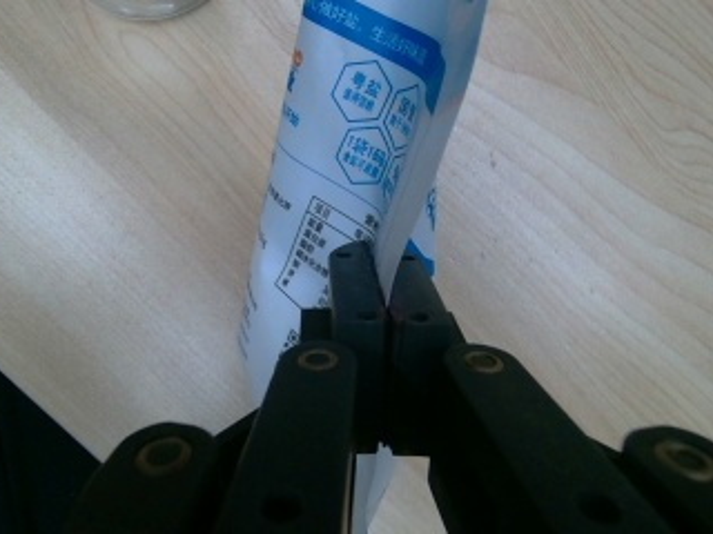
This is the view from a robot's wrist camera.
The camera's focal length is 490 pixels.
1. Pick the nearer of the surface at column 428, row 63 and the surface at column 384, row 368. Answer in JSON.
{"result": "surface at column 384, row 368"}
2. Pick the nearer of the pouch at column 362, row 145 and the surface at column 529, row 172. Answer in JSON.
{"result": "pouch at column 362, row 145"}
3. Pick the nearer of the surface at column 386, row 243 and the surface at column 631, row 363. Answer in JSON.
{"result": "surface at column 386, row 243"}
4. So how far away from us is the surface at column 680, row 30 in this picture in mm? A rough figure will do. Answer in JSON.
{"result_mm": 230}
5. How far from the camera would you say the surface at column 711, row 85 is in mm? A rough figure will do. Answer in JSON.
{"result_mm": 233}
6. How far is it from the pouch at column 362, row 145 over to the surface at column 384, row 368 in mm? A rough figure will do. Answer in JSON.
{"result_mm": 62}
